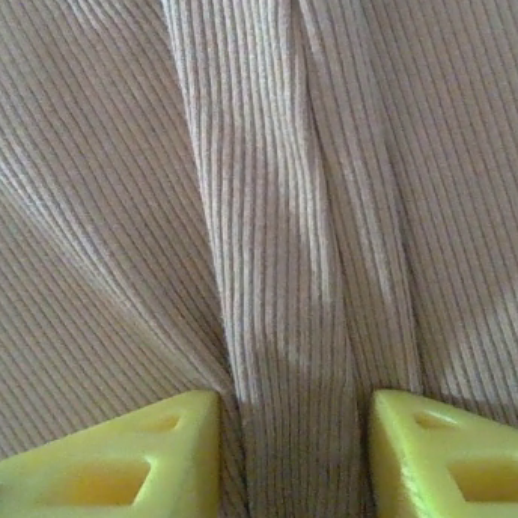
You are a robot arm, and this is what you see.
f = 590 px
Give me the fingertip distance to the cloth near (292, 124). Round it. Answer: 2 in.
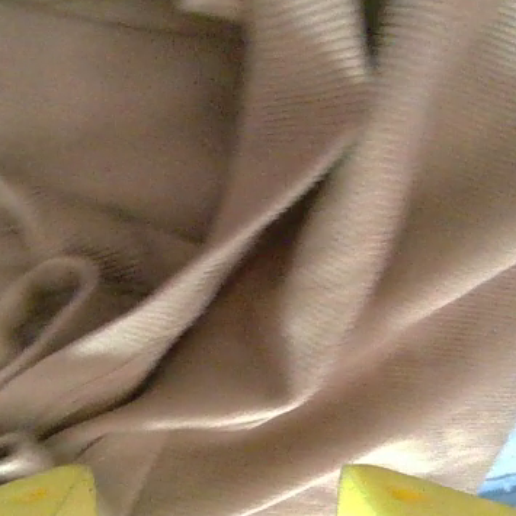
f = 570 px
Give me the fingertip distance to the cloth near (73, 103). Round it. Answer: 4 in.
